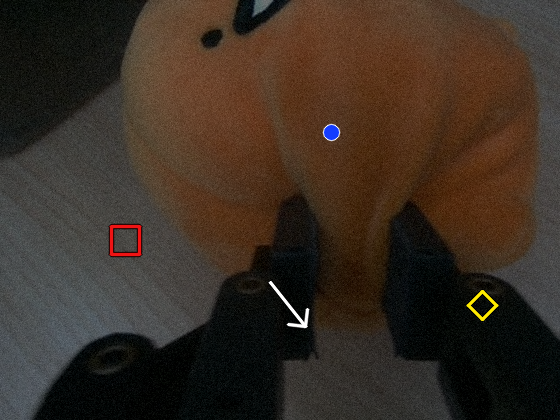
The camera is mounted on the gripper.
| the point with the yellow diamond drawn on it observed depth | 2.5 in |
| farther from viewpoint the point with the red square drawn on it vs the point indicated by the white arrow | the point with the red square drawn on it |
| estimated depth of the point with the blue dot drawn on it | 3.5 in |
